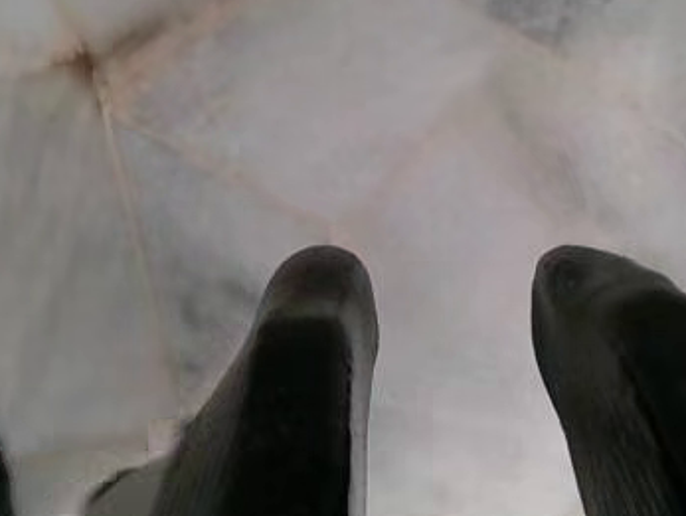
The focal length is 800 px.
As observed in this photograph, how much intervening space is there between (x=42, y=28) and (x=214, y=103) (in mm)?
162

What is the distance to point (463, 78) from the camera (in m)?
0.65

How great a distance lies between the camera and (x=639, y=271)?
0.08 metres

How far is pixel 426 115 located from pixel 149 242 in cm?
25.0

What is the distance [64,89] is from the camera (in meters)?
0.67

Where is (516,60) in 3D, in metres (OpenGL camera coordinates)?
(0.144, 0.163, -0.650)

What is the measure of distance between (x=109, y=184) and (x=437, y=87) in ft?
0.93

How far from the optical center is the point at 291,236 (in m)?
0.66

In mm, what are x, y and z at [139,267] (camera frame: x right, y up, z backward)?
(-166, -8, -662)

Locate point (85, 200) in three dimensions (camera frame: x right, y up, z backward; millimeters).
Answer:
(-212, 48, -667)

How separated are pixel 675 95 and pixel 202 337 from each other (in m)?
0.43

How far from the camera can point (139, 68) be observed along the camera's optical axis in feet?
2.19

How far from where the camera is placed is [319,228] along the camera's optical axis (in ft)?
2.15

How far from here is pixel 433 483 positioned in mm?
644

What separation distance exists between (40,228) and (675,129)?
52.9cm

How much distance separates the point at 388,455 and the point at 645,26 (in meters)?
0.41

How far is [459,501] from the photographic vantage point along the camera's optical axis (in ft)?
2.11

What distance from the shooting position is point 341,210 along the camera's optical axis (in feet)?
2.15
